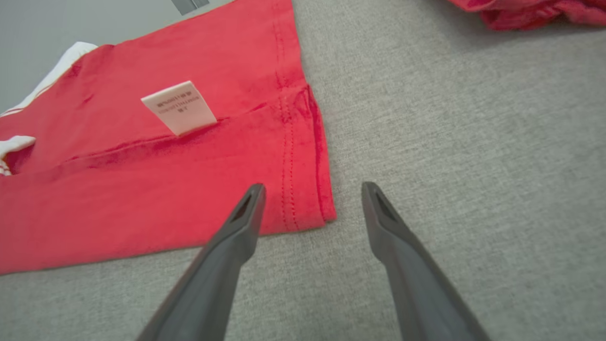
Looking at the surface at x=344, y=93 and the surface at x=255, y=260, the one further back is the surface at x=344, y=93.
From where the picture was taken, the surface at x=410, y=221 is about 4.2in away.
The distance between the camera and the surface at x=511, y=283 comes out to 3.5in.
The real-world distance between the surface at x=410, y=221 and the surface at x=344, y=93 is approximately 3.3in.
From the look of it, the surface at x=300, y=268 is 4.4in from the camera.
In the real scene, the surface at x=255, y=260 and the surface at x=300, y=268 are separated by 0.9in, point to point.
